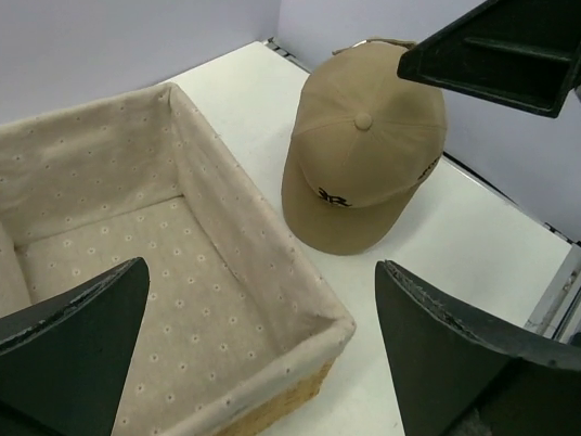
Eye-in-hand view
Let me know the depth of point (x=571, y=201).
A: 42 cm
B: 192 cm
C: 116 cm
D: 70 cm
D
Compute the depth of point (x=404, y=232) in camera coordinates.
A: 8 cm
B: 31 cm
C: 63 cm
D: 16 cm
C
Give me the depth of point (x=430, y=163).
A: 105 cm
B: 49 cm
B
